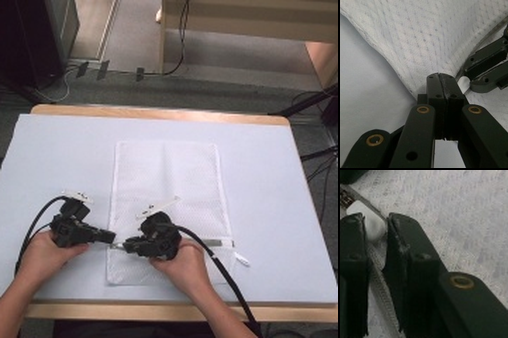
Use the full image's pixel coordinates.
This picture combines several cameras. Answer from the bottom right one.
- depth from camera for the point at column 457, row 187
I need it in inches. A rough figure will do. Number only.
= 4
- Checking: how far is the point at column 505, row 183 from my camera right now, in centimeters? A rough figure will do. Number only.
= 11
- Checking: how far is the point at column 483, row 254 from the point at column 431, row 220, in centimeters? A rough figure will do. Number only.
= 2
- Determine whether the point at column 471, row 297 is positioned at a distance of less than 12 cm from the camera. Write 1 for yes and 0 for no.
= 1
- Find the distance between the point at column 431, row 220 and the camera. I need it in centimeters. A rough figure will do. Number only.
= 11
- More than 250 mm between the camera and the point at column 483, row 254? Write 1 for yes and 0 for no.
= 0
